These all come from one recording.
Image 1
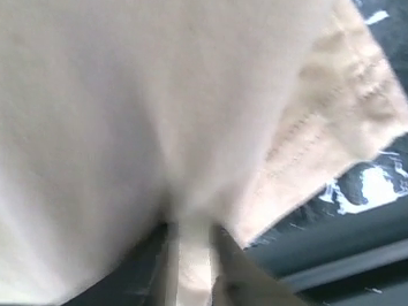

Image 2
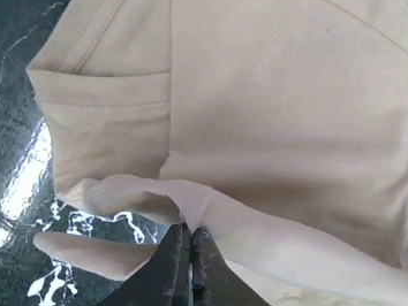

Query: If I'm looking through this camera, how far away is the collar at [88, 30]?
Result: 0.254 m.
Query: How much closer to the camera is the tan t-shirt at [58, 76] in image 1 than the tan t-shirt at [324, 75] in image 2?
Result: 0.153 m.
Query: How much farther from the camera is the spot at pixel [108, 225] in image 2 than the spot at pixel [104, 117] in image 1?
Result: 0.157 m.
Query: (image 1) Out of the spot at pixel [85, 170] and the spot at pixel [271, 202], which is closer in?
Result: The spot at pixel [85, 170].
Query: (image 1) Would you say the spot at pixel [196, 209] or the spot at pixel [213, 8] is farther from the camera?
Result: The spot at pixel [196, 209].
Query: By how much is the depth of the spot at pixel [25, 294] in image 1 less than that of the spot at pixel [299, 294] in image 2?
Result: 0.124 m.
